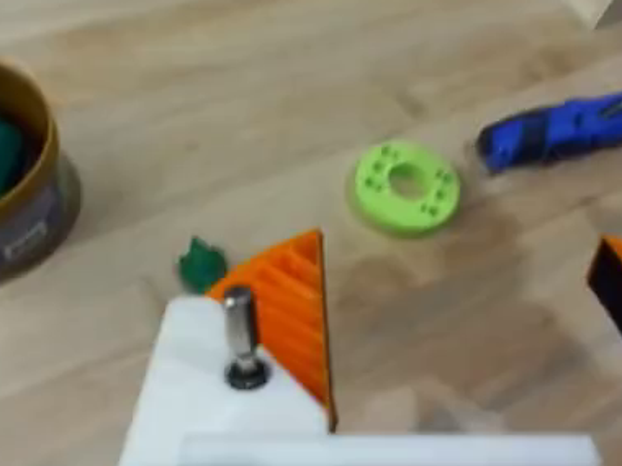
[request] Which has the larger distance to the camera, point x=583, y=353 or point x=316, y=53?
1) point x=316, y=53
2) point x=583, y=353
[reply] 1) point x=316, y=53
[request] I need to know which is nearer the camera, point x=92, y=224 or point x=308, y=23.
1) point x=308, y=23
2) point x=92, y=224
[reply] 2) point x=92, y=224
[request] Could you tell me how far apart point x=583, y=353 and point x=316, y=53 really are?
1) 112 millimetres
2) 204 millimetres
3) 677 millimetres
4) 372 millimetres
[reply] 4) 372 millimetres
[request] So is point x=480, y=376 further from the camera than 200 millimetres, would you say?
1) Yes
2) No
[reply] 1) Yes
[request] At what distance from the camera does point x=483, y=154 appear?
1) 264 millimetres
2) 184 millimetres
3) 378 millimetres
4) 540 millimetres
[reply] 4) 540 millimetres
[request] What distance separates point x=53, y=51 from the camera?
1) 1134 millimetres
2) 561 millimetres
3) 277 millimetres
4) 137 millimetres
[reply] 2) 561 millimetres
